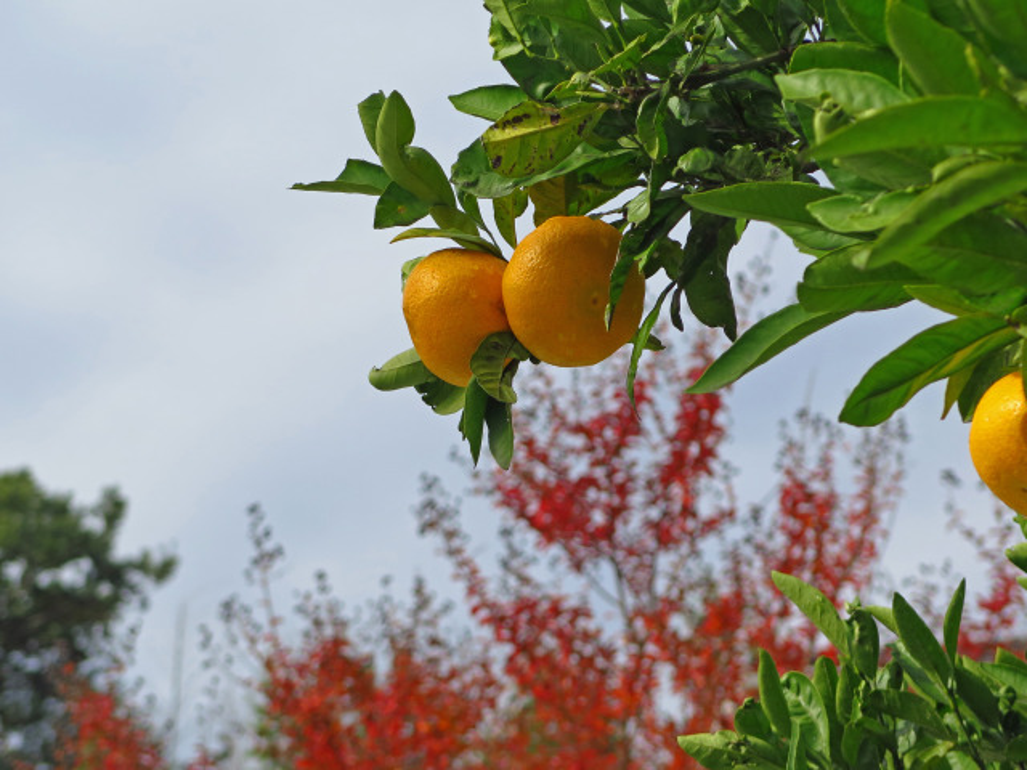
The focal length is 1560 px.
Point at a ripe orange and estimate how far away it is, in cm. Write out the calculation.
Location: (570, 292)
Edges: (556, 217), (583, 364)
Size in pixels = sqrt((583 - 556)**2 + (364 - 217)**2) = 149 px
Physical size ~ 7.0 cm
Distance from the camera = focal length * physical size / size in pixels = 1560 * 7.0 / 149 = 73.3 cm
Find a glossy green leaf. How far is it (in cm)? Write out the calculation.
Location: (923, 366)
Edges: (840, 416), (1002, 320)
Size in pixels = sqrt((1002 - 840)**2 + (416 - 320)**2) = 188 px
Physical size ~ 7.9 cm
Distance from the camera = focal length * physical size / size in pixels = 1560 * 7.9 / 188 = 65.6 cm
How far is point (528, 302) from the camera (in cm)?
72.0
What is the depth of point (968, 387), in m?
0.728
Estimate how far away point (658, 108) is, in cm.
68.4
